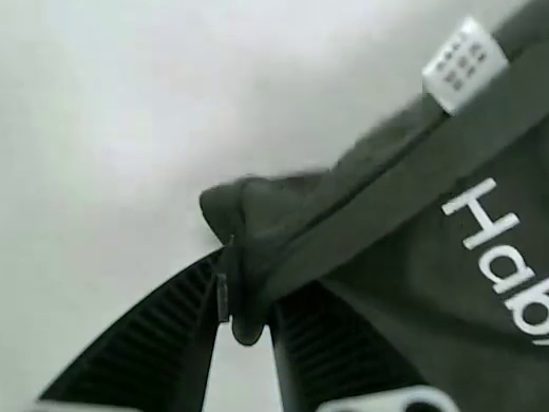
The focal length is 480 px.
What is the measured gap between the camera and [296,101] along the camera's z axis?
168 mm

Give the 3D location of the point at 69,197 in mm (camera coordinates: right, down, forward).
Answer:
(-81, -4, 189)

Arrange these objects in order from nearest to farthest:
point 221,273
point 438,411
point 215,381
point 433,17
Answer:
point 438,411
point 221,273
point 433,17
point 215,381

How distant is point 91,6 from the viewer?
178mm

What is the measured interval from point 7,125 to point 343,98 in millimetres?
133

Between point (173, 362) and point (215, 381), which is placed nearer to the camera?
point (173, 362)

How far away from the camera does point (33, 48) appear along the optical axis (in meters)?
0.184

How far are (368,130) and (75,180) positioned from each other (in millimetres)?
114

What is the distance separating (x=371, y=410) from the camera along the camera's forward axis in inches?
2.98

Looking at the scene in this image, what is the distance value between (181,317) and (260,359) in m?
0.087

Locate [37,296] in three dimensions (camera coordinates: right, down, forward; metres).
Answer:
(-0.098, 0.037, 0.197)

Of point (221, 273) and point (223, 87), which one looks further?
point (223, 87)

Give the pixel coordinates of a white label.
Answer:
[461, 61]

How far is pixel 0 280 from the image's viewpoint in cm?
20.0

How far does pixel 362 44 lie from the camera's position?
0.161 metres

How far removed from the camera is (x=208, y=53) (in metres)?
0.171

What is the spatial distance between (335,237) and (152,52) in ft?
0.340

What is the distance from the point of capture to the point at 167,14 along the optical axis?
172 millimetres
